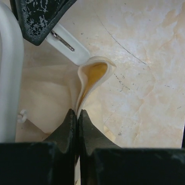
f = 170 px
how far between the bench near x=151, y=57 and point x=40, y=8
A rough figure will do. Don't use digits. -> eighteen centimetres
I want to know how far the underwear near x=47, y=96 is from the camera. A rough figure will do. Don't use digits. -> nineteen centimetres
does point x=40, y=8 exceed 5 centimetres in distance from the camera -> yes
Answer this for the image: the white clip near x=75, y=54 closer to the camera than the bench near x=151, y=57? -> yes
